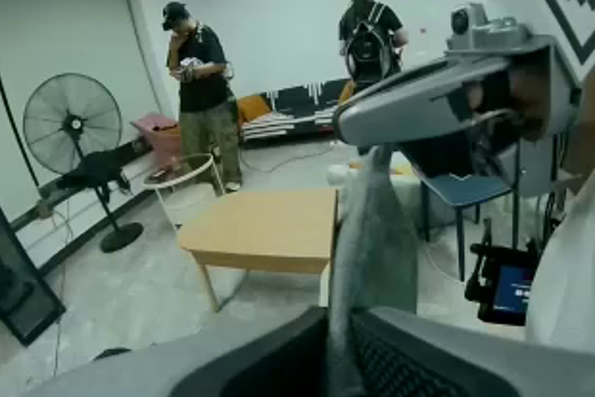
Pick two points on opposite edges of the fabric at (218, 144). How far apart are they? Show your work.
True span ≈ 51.4 cm
Endpoints: (183, 150), (238, 142)
Span in pixels = √((238 - 183)² + (150 - 142)²) = 56 px
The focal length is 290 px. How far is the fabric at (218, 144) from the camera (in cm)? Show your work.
Distance = focal length · true span / span in pixels = 290 · 51.4 / 56 = 266.2 cm
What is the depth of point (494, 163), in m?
0.20
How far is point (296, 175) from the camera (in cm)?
278.3
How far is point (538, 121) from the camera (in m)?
0.16
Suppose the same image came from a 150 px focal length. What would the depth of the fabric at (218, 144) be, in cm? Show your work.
Distance = focal length · true span / span in pixels = 150 · 51.4 / 56 = 137.7 cm
